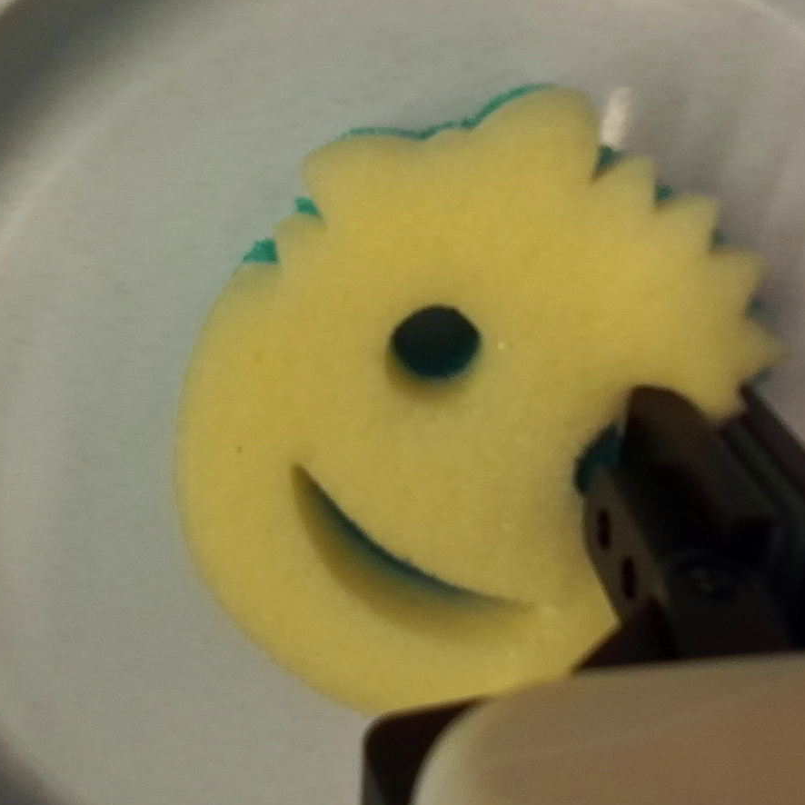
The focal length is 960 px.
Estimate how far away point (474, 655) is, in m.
0.166
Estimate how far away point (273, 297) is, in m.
0.150
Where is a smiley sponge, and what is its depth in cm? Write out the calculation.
Position in the image: (482, 287)
Endpoints: (285, 666), (612, 153)
Span in pixels = √((612 − 285)² + (666 − 153)²) = 608 px
Actual span ≈ 9.9 cm
Depth = focal length × actual span / span in pixels = 960 × 9.9 / 608 = 15.6 cm
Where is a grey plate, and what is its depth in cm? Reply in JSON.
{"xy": [118, 764], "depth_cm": 22.8}
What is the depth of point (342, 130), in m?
0.169
